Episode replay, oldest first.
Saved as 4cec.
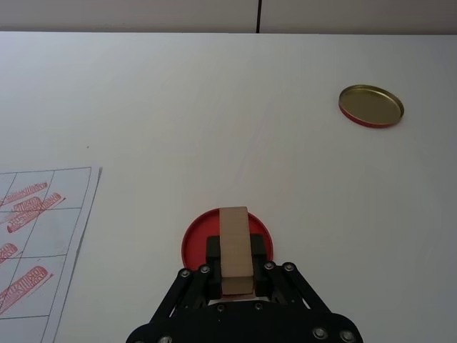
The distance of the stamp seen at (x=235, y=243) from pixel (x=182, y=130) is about 157 millimetres.
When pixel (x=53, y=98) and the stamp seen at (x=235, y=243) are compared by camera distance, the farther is pixel (x=53, y=98).
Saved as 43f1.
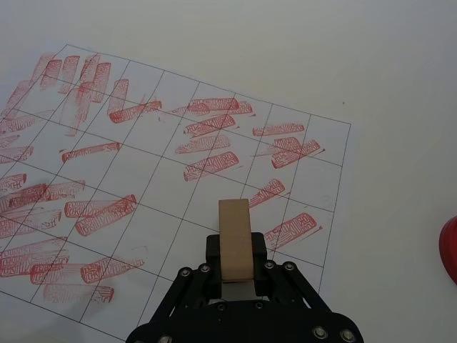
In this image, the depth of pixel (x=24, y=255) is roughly 181 millimetres.
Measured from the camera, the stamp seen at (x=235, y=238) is 165 millimetres away.
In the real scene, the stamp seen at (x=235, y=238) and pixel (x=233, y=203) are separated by 21 millimetres, point to point.
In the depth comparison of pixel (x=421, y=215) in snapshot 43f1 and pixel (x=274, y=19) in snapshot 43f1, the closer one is pixel (x=421, y=215) in snapshot 43f1.
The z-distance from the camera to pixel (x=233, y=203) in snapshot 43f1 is 173 millimetres.
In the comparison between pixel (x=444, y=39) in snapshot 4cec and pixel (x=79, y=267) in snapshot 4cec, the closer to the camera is pixel (x=79, y=267) in snapshot 4cec.
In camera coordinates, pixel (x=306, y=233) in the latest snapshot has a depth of 189 millimetres.
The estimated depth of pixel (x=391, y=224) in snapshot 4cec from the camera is 226 millimetres.
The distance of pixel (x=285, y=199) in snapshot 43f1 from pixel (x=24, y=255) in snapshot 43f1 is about 177 millimetres.
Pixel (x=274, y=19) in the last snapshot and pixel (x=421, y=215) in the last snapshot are 211 millimetres apart.
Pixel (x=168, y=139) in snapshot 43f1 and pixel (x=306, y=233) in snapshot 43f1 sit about 122 millimetres from each other.
